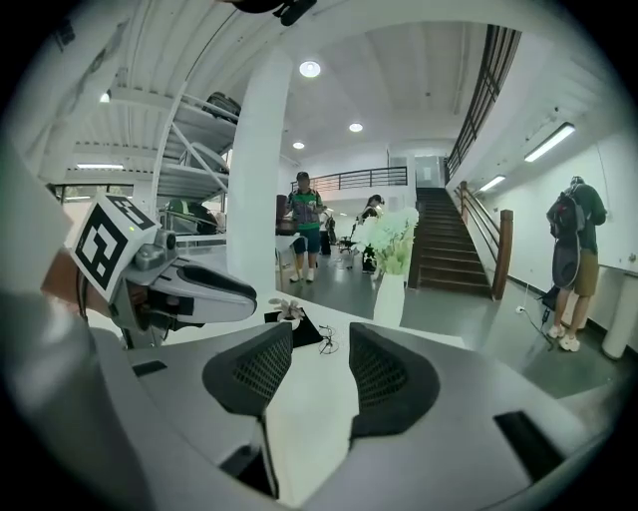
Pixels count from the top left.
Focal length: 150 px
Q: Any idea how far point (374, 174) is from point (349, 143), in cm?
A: That's roughly 186.5 cm.
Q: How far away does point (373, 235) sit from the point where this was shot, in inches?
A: Around 12.1 in.
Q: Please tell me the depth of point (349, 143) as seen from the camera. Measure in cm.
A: 580.2 cm or so.
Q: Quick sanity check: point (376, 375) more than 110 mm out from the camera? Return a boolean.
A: False
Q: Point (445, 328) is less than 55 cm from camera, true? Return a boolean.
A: False
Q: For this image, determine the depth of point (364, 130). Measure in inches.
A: Somewhere near 194.2 in.
